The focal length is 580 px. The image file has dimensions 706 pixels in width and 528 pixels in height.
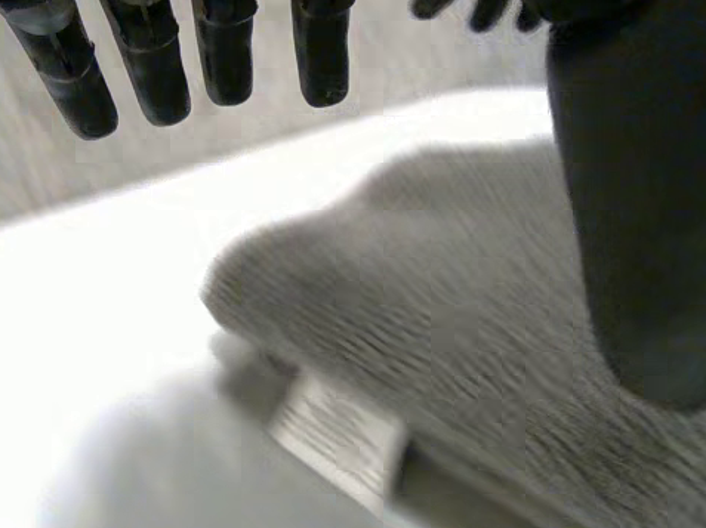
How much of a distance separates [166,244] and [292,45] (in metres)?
0.386

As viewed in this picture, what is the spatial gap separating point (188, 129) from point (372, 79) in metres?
0.290

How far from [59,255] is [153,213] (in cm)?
10.4

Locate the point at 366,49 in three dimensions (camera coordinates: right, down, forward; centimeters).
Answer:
(1.8, -30.1, 82.7)

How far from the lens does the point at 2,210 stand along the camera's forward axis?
58.8 centimetres

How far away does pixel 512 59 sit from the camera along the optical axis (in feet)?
3.337

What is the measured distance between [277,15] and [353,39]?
0.121m

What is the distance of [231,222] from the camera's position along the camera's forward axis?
52.3 centimetres

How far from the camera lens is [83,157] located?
0.627 meters

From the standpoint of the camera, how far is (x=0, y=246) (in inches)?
20.66

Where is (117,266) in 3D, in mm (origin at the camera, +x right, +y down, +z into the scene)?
(-185, 2, 450)

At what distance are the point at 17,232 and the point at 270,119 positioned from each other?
33.7cm

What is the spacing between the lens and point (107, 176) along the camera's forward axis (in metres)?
0.646

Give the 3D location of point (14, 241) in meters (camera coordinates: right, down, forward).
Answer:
(-0.318, -0.021, 0.534)

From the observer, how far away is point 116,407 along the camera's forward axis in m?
0.286

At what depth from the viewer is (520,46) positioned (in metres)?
1.020

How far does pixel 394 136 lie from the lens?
0.741 meters

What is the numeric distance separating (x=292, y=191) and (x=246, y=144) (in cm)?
18.8
